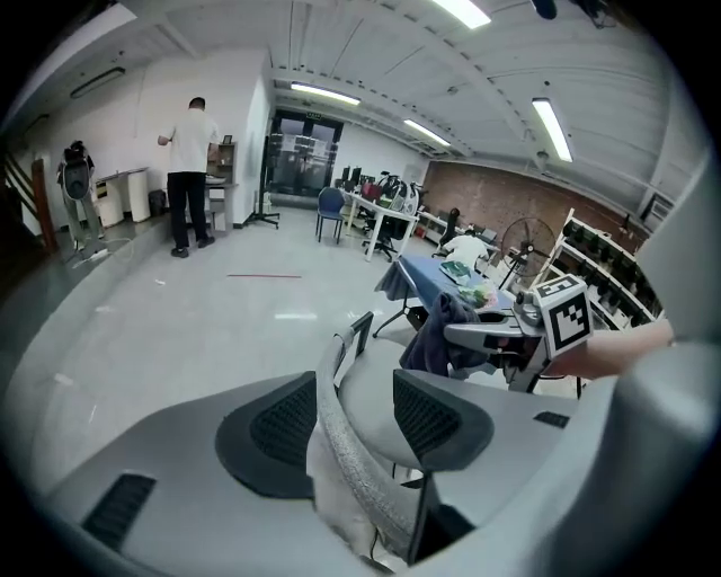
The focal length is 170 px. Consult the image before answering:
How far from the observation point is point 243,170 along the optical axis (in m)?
1.966

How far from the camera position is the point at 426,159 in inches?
178.99

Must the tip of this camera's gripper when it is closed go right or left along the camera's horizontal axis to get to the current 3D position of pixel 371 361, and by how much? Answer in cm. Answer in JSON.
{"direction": "right", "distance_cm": 4.4}

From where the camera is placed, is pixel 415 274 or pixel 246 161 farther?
pixel 246 161

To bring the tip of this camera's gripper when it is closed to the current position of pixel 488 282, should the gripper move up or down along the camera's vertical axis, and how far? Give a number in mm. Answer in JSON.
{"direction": "up", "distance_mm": 82}

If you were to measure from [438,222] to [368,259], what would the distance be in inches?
118.01

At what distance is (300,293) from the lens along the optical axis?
142.5 cm

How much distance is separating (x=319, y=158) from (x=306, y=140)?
0.602 m

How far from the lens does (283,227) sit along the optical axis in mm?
2740

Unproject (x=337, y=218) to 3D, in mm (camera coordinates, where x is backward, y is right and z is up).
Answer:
(-2389, -279, 1054)

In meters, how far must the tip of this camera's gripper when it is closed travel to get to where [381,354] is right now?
0.521

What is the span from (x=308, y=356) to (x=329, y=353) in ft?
2.470

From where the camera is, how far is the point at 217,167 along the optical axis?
1621mm

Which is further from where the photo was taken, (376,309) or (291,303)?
(376,309)

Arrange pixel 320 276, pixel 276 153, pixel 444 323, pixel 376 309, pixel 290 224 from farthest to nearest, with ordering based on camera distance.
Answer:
pixel 276 153 → pixel 290 224 → pixel 320 276 → pixel 376 309 → pixel 444 323

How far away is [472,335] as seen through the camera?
0.610 feet

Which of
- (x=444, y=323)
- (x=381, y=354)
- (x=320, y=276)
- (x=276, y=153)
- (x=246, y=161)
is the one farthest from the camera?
(x=276, y=153)

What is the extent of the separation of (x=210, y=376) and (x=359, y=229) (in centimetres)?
361.3

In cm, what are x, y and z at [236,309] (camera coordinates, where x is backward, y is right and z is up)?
(-110.1, -88.9, -14.9)

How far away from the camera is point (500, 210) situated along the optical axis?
2869 mm

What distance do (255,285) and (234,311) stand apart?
34.3cm

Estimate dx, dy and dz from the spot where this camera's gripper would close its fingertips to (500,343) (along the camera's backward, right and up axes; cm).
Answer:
(-5.6, 16.8, -1.3)

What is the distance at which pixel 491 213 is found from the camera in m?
3.072

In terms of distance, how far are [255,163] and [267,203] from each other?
809 millimetres

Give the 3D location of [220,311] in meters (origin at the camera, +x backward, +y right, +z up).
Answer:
(-1.040, -0.990, -0.163)

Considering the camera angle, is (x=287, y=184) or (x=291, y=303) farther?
(x=287, y=184)

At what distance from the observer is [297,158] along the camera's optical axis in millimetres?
3813
